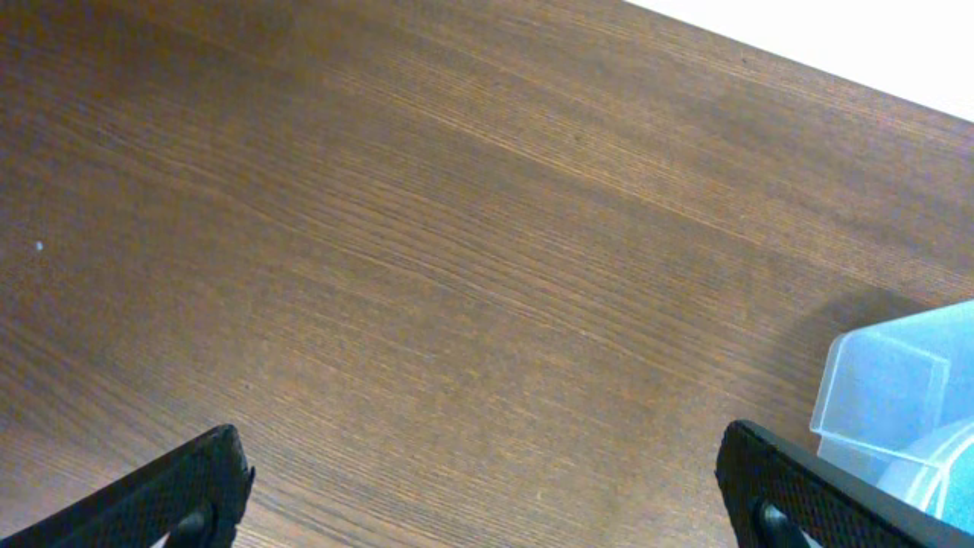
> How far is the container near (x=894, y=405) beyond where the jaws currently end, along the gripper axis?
6.6 in
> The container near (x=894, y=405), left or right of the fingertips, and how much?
right by 10.0 in
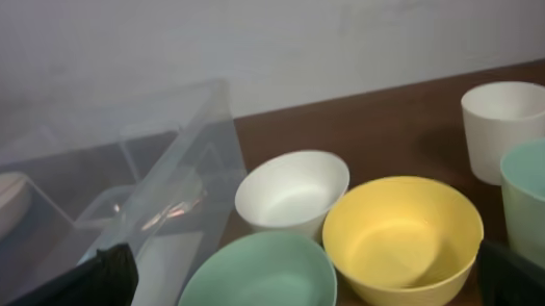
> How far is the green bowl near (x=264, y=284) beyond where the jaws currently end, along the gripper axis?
5.7 in
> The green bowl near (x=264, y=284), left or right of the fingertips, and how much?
left by 1.2 in
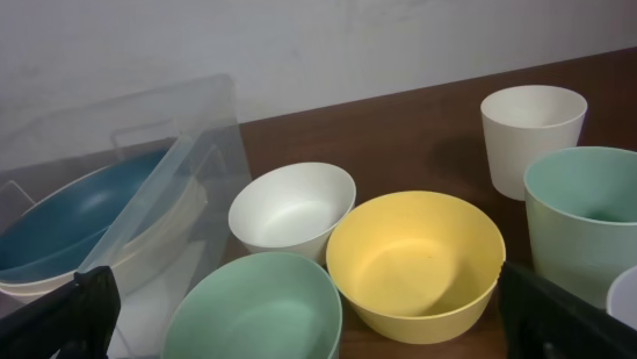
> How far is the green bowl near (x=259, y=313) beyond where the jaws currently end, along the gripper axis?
5.7 in
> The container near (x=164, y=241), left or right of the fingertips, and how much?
left by 4.0 in
